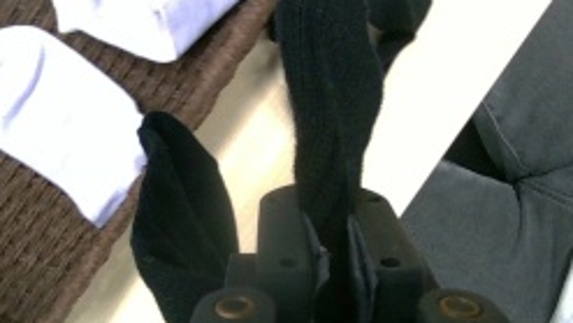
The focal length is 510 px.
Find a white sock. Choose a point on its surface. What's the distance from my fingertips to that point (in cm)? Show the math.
Where the fingertips would meet: at (314, 229), depth: about 11.4 cm
White sock: at (47, 108), depth: about 34.0 cm
Ahead = object depth - fingertip depth = 34.0 - 11.4 = 22.6 cm
Right of the fingertips: about -16.1 cm
Down from the fingertips: about -6.7 cm
Total distance = sqrt(ahead^2 + right^2 + down^2) = sqrt(22.6^2 + (-16.1)^2 + (-6.7)^2) = 28.5 cm
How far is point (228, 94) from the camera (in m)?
0.363
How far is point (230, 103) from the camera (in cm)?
36.4
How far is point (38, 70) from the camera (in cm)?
33.5
